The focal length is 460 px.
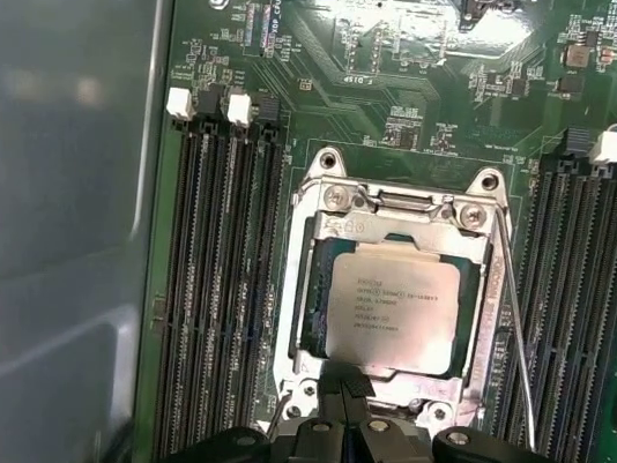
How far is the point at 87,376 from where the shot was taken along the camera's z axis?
157 millimetres

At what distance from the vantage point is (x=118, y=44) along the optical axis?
14.1 centimetres

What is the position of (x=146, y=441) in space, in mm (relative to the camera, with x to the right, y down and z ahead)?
(-65, 84, 185)

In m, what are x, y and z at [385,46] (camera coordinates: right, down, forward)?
(0.027, -0.065, 0.158)

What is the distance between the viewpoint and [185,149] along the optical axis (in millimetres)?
166

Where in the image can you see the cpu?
(394,308)

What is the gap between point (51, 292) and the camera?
12.8 centimetres

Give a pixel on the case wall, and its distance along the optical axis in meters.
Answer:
[51, 167], 0.120 meters

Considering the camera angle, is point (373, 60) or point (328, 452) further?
point (373, 60)

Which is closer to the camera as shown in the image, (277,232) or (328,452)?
(328,452)

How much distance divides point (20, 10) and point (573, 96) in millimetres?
163

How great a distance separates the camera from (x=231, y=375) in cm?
17.7

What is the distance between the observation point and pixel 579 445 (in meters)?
0.161

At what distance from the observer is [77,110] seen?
127 millimetres

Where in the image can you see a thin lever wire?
(515,318)

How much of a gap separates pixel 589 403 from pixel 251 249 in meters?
0.132

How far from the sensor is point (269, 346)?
17.3cm

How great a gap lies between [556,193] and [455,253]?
1.53 inches

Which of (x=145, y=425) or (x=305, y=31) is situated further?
(x=145, y=425)

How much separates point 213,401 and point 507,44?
16.9cm
